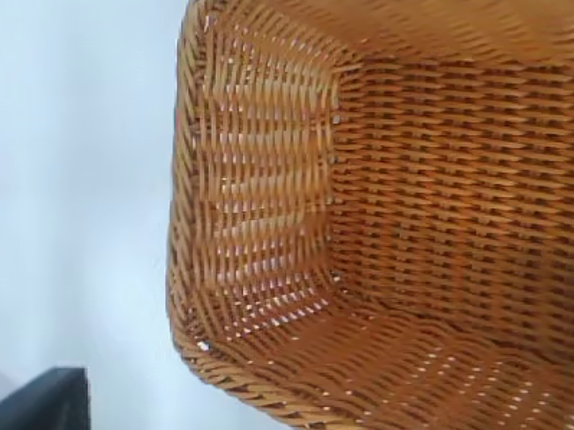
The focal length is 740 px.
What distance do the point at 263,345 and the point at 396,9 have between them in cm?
16.4

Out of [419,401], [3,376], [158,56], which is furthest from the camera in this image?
[3,376]

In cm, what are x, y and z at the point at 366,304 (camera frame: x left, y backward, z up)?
(-3.9, -36.3, -4.4)

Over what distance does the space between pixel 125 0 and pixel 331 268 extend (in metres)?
0.273

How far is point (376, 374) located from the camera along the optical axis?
30.6cm

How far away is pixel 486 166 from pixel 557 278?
0.184 ft

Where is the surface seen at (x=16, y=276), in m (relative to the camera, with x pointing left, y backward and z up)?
(0.243, -0.689, -0.056)

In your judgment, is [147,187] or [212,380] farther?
[147,187]

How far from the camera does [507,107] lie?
30.6 centimetres

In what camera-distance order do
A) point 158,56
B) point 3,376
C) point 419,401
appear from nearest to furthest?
point 419,401 < point 158,56 < point 3,376

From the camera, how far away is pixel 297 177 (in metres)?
0.377

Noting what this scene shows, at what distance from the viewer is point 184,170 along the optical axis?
0.347m

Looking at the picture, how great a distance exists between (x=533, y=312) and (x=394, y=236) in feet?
0.253

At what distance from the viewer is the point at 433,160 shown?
0.333 m

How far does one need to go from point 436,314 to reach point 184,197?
0.129 metres

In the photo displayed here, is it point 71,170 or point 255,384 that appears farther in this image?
point 71,170

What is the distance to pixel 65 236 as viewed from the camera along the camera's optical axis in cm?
61.8

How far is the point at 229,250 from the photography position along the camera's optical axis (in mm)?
366

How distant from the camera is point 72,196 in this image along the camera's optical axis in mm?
608

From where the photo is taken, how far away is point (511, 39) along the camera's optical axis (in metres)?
0.279

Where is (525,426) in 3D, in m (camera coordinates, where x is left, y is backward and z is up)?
(-0.087, -0.264, -0.077)

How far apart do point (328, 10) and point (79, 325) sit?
1.272 feet

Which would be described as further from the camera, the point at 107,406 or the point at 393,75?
the point at 107,406
